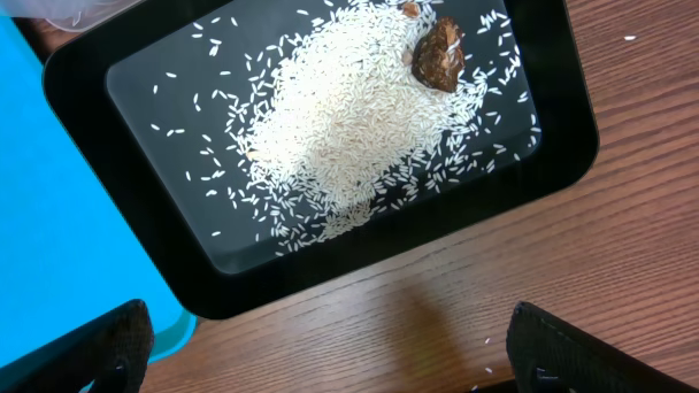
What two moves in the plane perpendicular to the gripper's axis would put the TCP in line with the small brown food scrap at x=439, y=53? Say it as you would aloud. six centimetres right and five centimetres up
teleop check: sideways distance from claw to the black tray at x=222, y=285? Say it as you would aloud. eight centimetres left
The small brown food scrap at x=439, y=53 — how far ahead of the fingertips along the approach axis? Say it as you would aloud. fifteen centimetres
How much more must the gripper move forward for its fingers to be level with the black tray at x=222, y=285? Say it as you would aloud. fifteen centimetres
